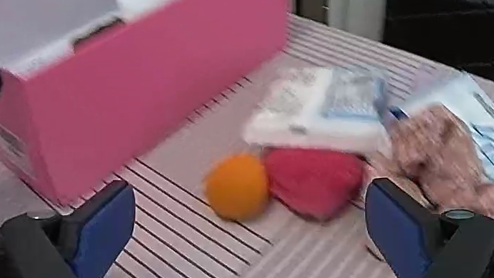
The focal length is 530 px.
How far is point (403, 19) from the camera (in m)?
1.05
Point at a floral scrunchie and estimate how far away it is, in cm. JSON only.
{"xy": [441, 155], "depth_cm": 28.9}
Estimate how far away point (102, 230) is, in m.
0.11
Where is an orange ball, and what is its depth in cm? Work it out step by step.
Pixel: (235, 186)
Edges: (228, 156), (244, 221)
Apparent span = sqrt((244 - 228)**2 + (221 - 156)**2) = 67 px
Real span ~ 4.3 cm
Distance = focal length * real span / apparent span = 530 * 4.3 / 67 = 34.0 cm
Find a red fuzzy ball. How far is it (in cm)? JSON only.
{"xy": [313, 173], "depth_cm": 32.9}
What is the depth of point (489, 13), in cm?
94.6
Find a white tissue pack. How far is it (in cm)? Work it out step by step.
Pixel: (316, 108)
Edges: (258, 105), (380, 112)
Apparent span = sqrt((380 - 258)**2 + (112 - 105)**2) = 122 px
Real span ~ 8.6 cm
Distance = focal length * real span / apparent span = 530 * 8.6 / 122 = 37.4 cm
